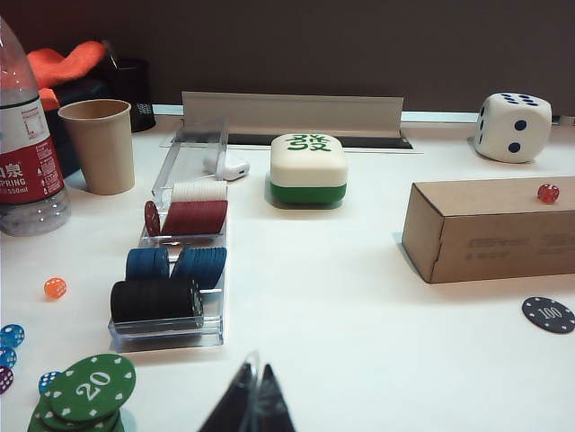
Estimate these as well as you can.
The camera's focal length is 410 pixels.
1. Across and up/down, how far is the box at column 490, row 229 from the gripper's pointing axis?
16.7 centimetres to the right; 9.2 centimetres down
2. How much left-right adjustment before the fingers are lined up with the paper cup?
20.5 centimetres to the left
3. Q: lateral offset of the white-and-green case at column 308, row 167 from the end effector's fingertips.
2.0 centimetres to the right
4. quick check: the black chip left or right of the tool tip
right
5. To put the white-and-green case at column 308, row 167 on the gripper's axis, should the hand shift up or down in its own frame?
down
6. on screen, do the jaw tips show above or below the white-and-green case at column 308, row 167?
below
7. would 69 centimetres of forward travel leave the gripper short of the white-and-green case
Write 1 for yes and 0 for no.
0
